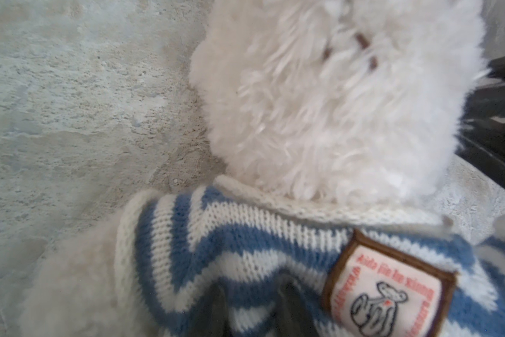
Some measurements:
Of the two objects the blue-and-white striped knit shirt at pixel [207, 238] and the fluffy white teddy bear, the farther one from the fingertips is the fluffy white teddy bear.
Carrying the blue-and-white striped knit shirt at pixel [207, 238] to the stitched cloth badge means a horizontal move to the right in the frame.
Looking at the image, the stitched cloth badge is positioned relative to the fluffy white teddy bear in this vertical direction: down.
